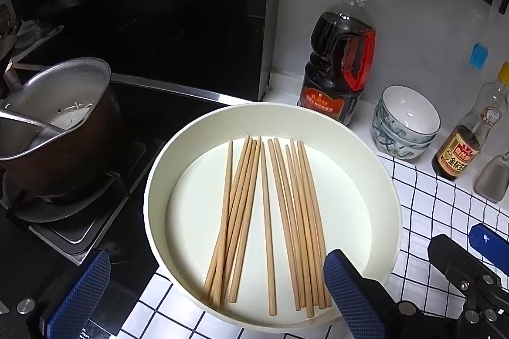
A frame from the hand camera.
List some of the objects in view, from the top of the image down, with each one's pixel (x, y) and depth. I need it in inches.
1. patterned ceramic bowl: [408, 115]; 13.8 in
2. wooden chopstick: [242, 194]; 13.1 in
3. wooden chopstick: [246, 219]; 12.3 in
4. wooden chopstick: [293, 226]; 12.1 in
5. wooden chopstick: [317, 282]; 10.4 in
6. wooden chopstick: [216, 294]; 10.1 in

